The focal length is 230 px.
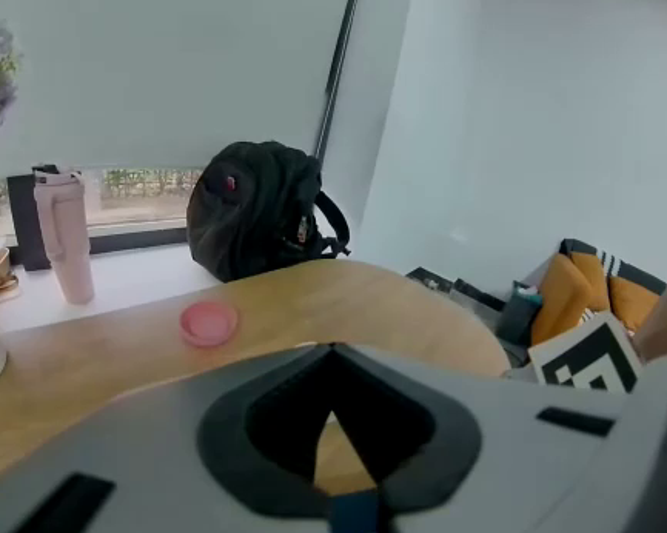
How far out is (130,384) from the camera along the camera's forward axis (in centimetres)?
20.8

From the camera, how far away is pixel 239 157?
431mm

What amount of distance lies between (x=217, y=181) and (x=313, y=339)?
15.19 inches

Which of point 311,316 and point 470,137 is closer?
point 311,316

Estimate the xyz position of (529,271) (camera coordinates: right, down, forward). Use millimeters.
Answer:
(1196, 69, 1200)

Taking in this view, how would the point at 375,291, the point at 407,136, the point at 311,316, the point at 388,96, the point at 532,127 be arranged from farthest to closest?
the point at 532,127 > the point at 407,136 > the point at 388,96 > the point at 375,291 > the point at 311,316

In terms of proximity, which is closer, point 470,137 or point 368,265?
point 368,265

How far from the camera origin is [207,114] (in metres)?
0.467

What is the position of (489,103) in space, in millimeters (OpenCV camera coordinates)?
(947, -934, 1032)

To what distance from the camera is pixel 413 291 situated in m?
0.549

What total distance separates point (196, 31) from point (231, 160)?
34.6 centimetres

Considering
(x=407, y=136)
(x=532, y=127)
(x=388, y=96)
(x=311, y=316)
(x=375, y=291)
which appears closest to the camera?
(x=311, y=316)

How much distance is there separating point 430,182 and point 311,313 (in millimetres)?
995

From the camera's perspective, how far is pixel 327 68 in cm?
62.7

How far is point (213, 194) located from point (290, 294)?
10.91 inches

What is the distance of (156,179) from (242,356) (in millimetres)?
590

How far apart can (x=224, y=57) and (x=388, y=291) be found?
71.2cm

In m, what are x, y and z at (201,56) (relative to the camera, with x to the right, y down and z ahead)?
(-0.318, -0.491, 0.369)

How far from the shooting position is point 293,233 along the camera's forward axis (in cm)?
45.0

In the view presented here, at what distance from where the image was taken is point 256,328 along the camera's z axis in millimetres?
348

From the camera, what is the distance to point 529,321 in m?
1.047

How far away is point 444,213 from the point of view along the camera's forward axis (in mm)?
1428

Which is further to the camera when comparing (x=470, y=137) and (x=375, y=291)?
(x=470, y=137)
